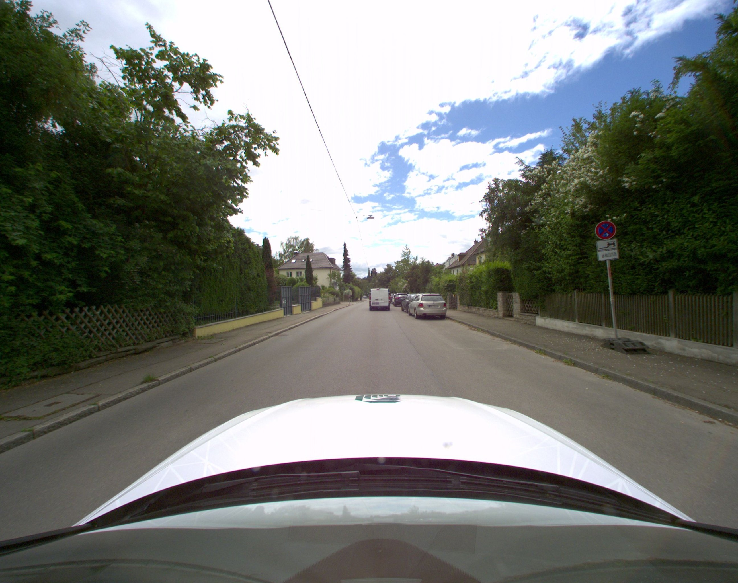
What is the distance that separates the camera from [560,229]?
8.33 m

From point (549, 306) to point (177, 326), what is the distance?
12.1m

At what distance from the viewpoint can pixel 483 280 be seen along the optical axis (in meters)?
14.8

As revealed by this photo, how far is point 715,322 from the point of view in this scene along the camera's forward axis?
4.93 metres

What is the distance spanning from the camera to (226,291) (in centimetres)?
1100

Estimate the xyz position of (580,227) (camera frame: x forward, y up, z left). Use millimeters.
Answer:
(7902, 1763, -5902)

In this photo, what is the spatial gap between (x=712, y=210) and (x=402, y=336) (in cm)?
747

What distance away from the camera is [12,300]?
440cm

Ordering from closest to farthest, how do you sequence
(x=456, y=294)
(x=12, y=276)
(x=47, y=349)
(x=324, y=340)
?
(x=12, y=276)
(x=47, y=349)
(x=324, y=340)
(x=456, y=294)

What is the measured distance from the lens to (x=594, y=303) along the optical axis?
760cm

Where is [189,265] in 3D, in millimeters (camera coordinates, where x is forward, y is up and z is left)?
(8049, 699, 5394)

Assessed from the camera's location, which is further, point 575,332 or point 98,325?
point 575,332

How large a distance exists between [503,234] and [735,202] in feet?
24.7

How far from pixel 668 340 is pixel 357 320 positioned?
39.5 ft

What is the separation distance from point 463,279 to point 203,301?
14.7 m

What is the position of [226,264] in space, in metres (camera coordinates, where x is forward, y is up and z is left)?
(11.07, 1.00, 5.92)

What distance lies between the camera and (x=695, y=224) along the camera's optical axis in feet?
15.8

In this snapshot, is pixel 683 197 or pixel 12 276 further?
pixel 683 197

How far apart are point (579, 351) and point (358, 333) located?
22.2 feet

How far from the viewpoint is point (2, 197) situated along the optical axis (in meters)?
4.02

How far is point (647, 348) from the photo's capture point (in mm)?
6008

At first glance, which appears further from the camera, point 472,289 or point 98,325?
point 472,289

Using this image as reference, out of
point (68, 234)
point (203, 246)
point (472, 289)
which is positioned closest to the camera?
point (68, 234)
